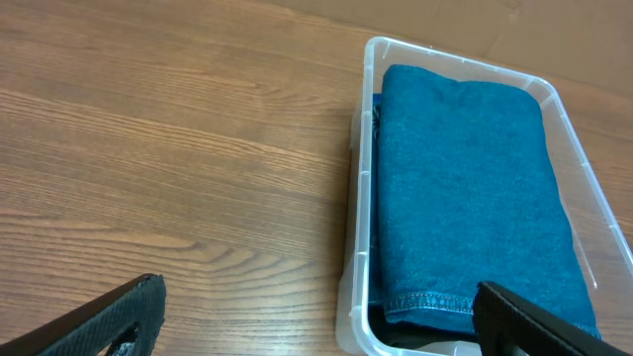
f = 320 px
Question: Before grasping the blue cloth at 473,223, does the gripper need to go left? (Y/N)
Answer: N

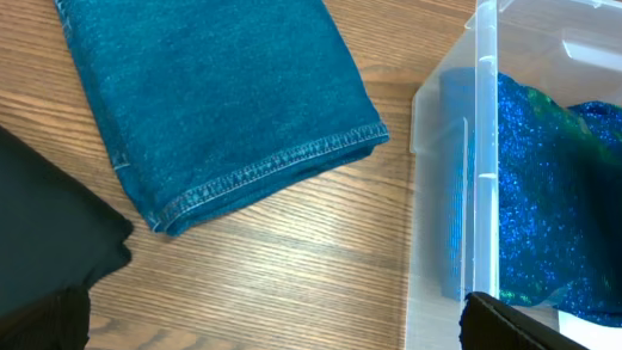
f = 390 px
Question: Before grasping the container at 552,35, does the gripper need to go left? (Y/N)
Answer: N

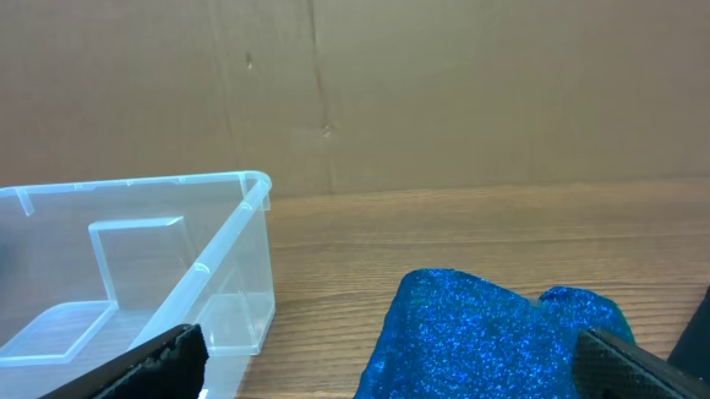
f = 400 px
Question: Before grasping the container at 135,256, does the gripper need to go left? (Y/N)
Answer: Y

